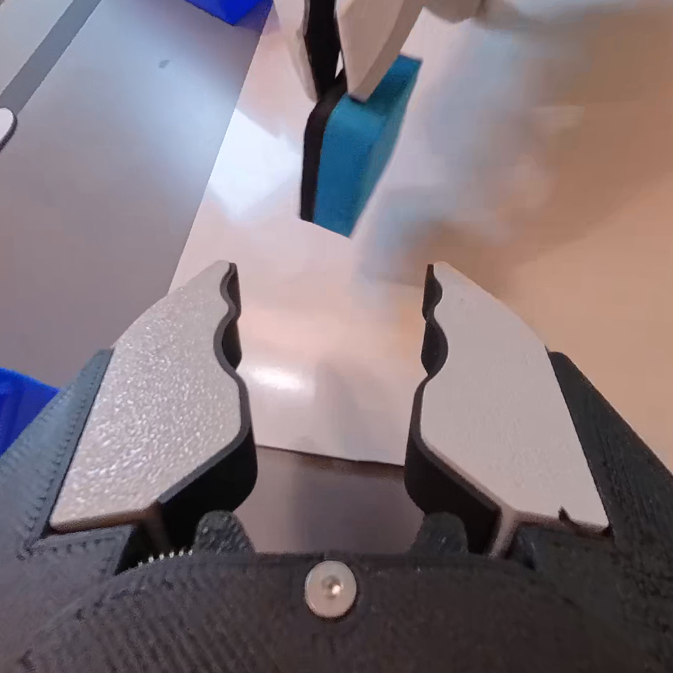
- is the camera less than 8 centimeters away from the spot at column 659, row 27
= no
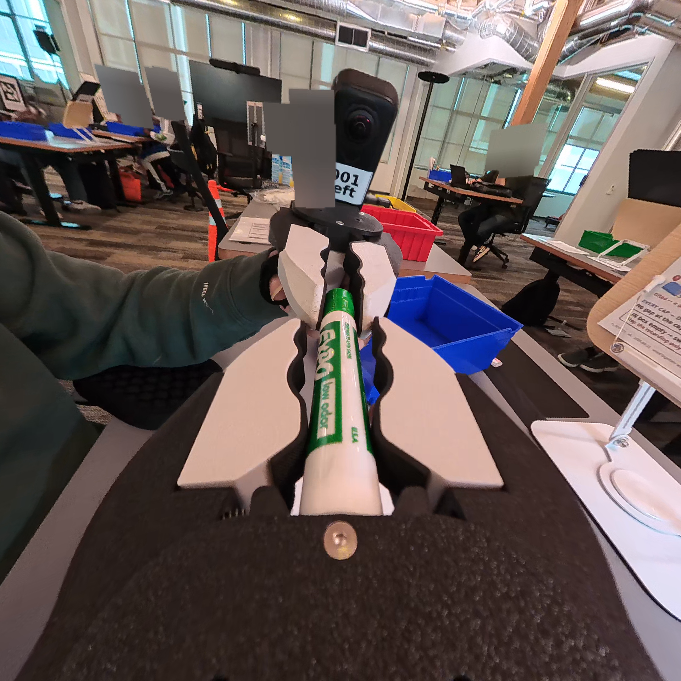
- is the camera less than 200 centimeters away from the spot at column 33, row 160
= no
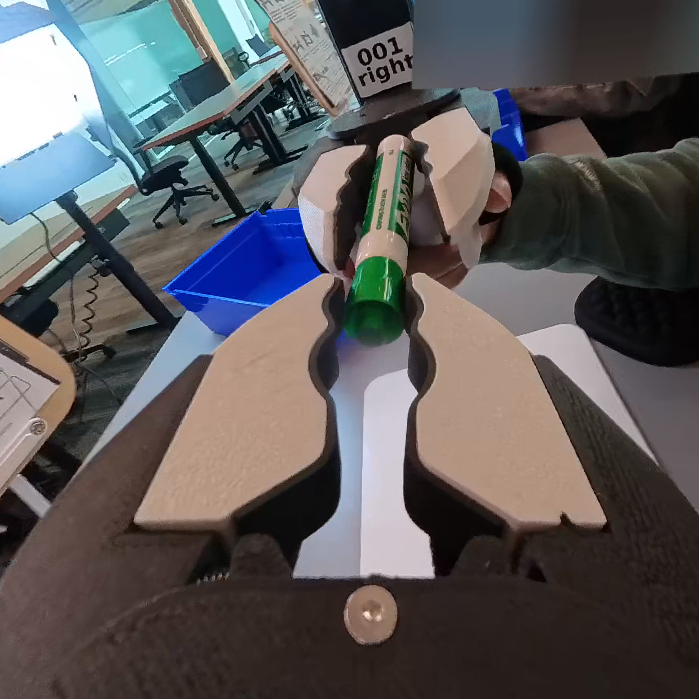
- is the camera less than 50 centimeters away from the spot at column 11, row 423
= yes
